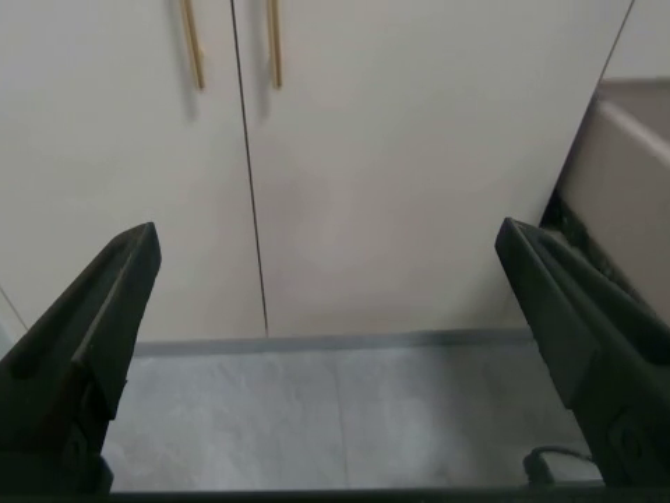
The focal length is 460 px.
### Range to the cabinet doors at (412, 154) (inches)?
about 21.7 inches

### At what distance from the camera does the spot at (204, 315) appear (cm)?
about 69.4 centimeters

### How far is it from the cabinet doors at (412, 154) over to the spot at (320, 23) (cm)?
about 18.6 centimeters

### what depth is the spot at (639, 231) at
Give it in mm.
about 497 millimeters

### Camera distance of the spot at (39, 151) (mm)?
about 490 millimeters

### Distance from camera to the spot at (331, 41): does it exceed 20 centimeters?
yep

